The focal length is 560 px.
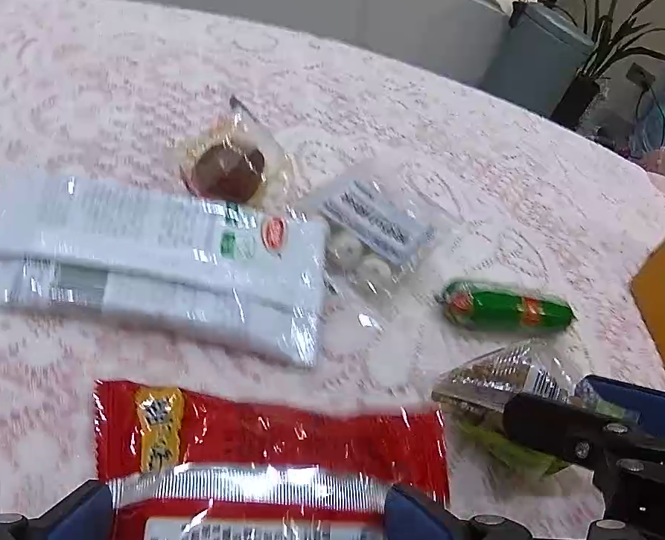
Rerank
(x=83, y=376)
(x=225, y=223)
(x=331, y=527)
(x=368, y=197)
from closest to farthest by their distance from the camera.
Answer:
(x=331, y=527) < (x=83, y=376) < (x=225, y=223) < (x=368, y=197)

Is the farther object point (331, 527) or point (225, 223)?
point (225, 223)

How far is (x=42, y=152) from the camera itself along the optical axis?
24.8 centimetres

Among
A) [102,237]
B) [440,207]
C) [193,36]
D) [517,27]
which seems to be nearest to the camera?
[102,237]

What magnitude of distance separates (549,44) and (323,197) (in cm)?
153.3

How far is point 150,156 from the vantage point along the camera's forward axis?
272 millimetres

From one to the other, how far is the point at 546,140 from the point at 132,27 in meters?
0.389

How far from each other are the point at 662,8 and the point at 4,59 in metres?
2.423

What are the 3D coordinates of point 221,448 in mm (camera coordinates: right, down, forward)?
(-32, 52, 155)

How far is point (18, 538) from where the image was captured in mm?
80

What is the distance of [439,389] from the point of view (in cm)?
22.5

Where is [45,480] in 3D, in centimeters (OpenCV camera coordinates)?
(-8.8, 6.3, 14.5)

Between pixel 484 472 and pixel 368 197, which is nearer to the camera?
pixel 484 472

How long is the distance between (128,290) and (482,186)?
0.271m

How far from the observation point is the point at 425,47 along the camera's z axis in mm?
1671

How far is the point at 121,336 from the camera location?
19.3cm

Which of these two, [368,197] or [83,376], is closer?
[83,376]

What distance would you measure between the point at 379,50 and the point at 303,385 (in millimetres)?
1639

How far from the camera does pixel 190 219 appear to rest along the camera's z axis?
0.219 metres

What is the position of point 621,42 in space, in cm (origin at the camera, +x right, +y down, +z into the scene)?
(111.0, -89.9, 178.5)

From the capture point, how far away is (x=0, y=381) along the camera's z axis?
0.161m

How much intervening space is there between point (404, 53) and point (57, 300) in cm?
168.3

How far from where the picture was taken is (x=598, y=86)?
6.134 feet
